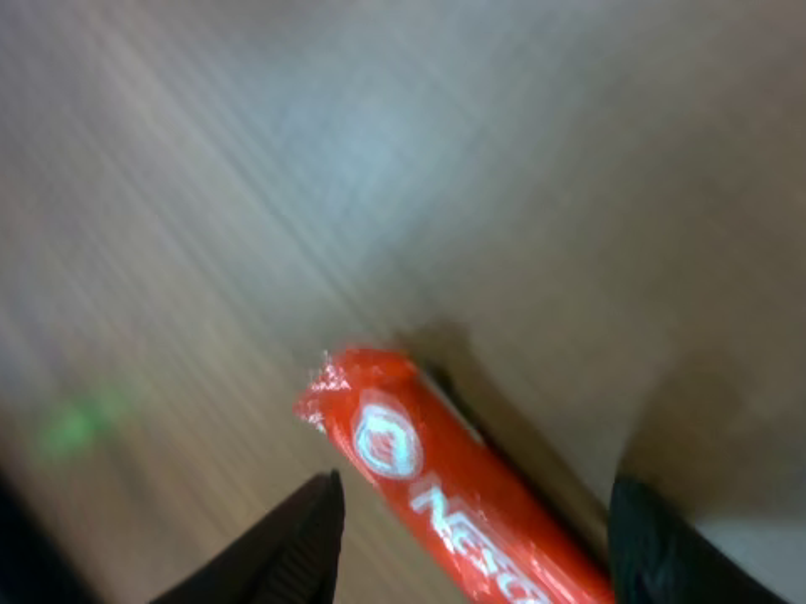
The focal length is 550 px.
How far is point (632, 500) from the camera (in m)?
0.081
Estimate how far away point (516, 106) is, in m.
0.083
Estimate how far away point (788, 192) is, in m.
0.070
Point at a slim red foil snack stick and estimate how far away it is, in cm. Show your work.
Position in the image: (464, 502)
Edge pixels: (414, 534), (496, 457)
Size in pixels = √((496 − 414)² + (534 − 457)²) = 112 px
Real size ≈ 2.1 cm
Depth = focal length × real size ÷ size in pixels = 550 × 2.1 ÷ 112 = 10.3 cm
